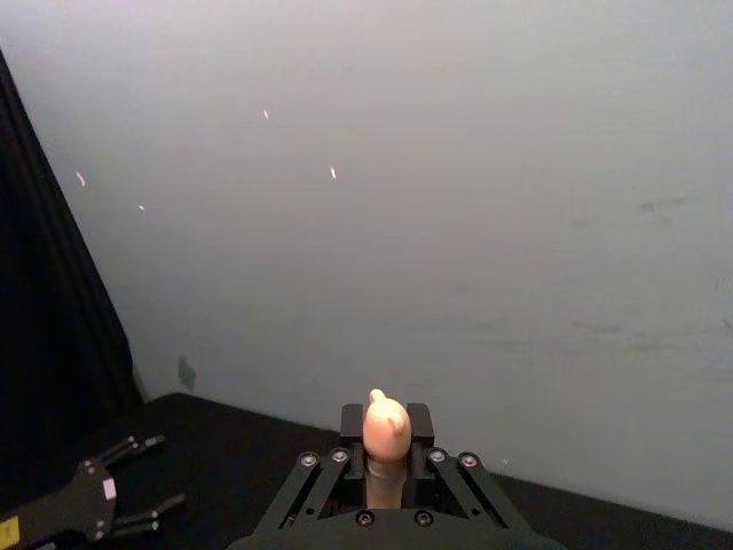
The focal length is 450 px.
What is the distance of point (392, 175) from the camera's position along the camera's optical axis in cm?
45.6

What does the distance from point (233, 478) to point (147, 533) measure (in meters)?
0.22

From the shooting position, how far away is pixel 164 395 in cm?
89.0

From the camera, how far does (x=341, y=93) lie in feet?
1.50

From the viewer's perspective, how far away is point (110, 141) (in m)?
0.74

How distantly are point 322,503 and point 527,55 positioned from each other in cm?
35.7

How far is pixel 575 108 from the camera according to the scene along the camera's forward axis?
1.126 feet

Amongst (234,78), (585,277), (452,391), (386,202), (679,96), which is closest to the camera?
(679,96)

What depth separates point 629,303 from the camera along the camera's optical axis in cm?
36.7

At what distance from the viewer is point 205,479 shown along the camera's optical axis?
23.84 inches

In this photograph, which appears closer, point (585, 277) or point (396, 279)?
point (585, 277)

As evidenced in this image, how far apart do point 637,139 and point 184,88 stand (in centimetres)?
53.1

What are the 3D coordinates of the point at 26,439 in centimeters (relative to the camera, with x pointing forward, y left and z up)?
(86.2, 65.0, -31.7)

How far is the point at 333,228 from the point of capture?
52.4cm

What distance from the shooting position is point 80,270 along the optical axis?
35.70 inches

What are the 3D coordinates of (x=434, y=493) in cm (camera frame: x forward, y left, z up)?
(13.1, -2.1, -6.4)

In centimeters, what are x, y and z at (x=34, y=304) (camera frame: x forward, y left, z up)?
(87.8, 64.6, -5.7)

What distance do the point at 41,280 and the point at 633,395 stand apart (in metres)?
1.01

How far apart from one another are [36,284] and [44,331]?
95 millimetres

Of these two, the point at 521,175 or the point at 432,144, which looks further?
the point at 432,144

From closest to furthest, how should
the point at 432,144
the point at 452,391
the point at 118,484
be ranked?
the point at 432,144 → the point at 452,391 → the point at 118,484

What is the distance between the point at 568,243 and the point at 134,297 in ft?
2.61

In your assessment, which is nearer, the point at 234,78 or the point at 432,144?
the point at 432,144
